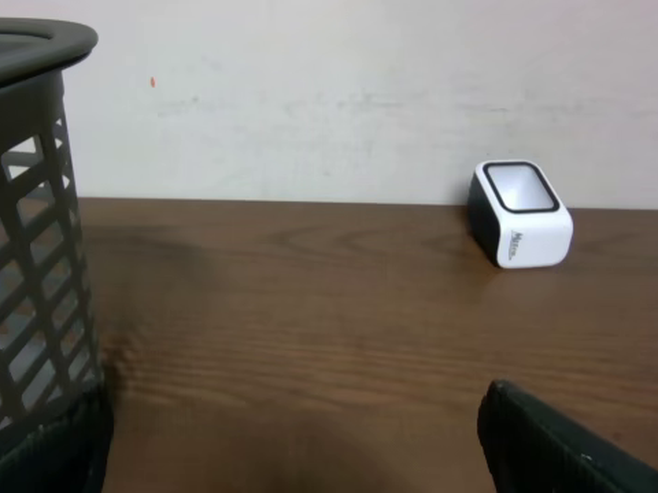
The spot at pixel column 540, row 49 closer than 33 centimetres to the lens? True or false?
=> False.
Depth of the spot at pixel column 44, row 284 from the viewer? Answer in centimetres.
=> 23.3 centimetres.
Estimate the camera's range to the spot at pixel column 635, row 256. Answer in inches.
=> 23.0 inches.
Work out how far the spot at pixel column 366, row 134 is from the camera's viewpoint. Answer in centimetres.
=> 61.1 centimetres.
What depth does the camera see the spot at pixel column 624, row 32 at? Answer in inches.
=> 21.6 inches.
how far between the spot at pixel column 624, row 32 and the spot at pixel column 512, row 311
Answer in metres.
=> 0.362 metres.
